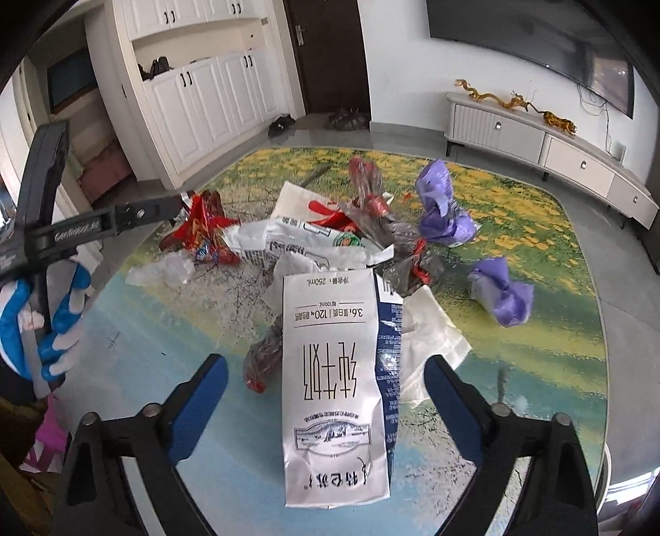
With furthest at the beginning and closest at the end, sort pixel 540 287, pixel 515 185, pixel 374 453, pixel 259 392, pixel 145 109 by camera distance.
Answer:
1. pixel 145 109
2. pixel 515 185
3. pixel 540 287
4. pixel 259 392
5. pixel 374 453

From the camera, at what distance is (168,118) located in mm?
1254

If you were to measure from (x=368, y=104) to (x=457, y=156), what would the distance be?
108.5 centimetres

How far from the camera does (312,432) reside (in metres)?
0.11

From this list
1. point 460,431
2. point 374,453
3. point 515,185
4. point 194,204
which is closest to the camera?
point 460,431

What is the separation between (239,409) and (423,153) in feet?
5.50

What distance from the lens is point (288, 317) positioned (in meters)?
0.14

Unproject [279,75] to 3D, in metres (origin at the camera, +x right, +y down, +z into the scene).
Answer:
(-0.474, -2.150, 1.880)

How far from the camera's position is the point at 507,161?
1222 mm

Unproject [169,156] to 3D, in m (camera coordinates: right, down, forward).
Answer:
(-1.150, -0.966, 1.431)

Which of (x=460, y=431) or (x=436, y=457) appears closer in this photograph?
(x=460, y=431)

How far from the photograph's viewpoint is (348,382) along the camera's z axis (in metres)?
0.12

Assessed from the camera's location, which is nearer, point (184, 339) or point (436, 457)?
point (436, 457)

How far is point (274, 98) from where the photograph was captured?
204.9 cm

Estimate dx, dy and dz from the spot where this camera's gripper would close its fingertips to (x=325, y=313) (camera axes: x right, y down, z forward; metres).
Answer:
(-0.001, -0.023, 0.003)

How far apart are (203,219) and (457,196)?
0.30 m

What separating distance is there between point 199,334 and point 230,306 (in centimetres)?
3.8

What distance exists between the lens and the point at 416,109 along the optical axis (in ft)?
4.59

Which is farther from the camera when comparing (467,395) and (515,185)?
(515,185)

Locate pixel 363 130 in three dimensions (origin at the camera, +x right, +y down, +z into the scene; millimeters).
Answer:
(304, -1262, 1744)

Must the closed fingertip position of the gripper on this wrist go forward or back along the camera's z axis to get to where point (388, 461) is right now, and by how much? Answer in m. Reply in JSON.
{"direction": "back", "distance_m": 0.026}

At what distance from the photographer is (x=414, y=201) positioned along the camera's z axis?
0.899 feet

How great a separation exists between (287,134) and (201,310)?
7.253 ft

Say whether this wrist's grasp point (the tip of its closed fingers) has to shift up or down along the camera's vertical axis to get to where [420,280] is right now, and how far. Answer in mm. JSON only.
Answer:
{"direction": "up", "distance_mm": 41}

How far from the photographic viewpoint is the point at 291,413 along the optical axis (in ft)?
0.37

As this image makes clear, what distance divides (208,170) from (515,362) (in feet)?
7.09

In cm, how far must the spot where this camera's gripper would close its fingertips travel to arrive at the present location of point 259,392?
5.4
